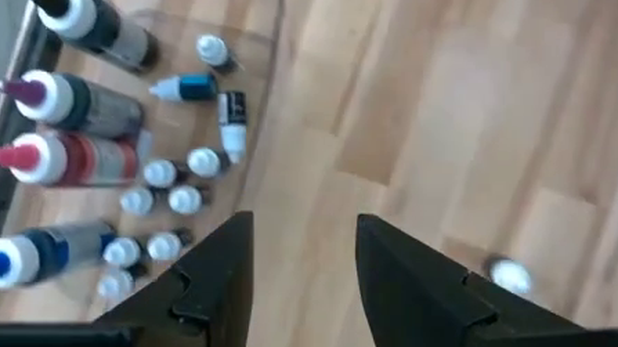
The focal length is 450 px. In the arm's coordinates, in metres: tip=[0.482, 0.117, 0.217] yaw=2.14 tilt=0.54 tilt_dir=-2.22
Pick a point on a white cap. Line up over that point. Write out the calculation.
White cap: at (122, 252)
Where the gripper would land: (348, 232)
Offset right in the picture ≈ -0.143 m
Offset up in the picture ≈ -0.012 m
Picture right, in the arm's axes = (cos(yaw), sin(yaw)) = (cos(2.14), sin(2.14)) = (-0.539, 0.842)
Picture up, in the arm's axes = (-sin(yaw), cos(yaw)) = (-0.842, -0.539)
Move = offset right × picture right + offset up × picture up = -0.143 × (-0.539, 0.842) + (-0.012) × (-0.842, -0.539) = (0.087, -0.114) m
Target = tip + move = (0.482, 0.117) + (0.087, -0.114) = (0.569, 0.003) m
Distance to move = √(0.087² + (-0.114)²) = 0.143 m
Lined up before the move (within 0.02 m)? 0.143 ≥ 0.02, so no
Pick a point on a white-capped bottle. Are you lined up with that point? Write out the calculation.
White-capped bottle: at (165, 245)
Where the gripper would land: (348, 232)
Offset right in the picture ≈ -0.116 m
Offset up in the picture ≈ -0.008 m
Picture right, in the arm's axes = (cos(yaw), sin(yaw)) = (cos(2.14), sin(2.14)) = (-0.539, 0.842)
Picture up, in the arm's axes = (-sin(yaw), cos(yaw)) = (-0.842, -0.539)
Move = offset right × picture right + offset up × picture up = -0.116 × (-0.539, 0.842) + (-0.008) × (-0.842, -0.539) = (0.069, -0.093) m
Target = tip + move = (0.482, 0.117) + (0.069, -0.093) = (0.551, 0.024) m
Distance to move = √(0.069² + (-0.093)²) = 0.116 m
Lined up (within 0.02 m)? 0.116 ≥ 0.02, so no
